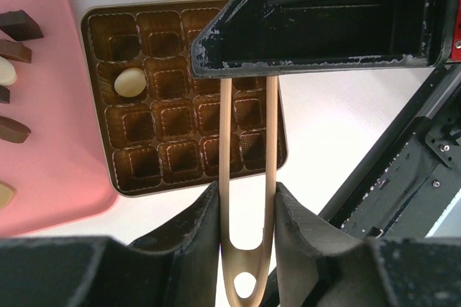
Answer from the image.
How far do I shift left or right to line up with the pink tray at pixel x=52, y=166? Measure in centimeters. Write numbers in words.
left twenty-two centimetres
How far left/right must the TCP travel to sit in line with the dark brown chocolate at pixel x=16, y=23? Measure in centimeters. Write numbers in words.
left twenty-two centimetres
After a 30 centimetres push forward along its pointing axis, is the end effector still shy of the dark brown chocolate at pixel x=16, y=23? True or false?
false
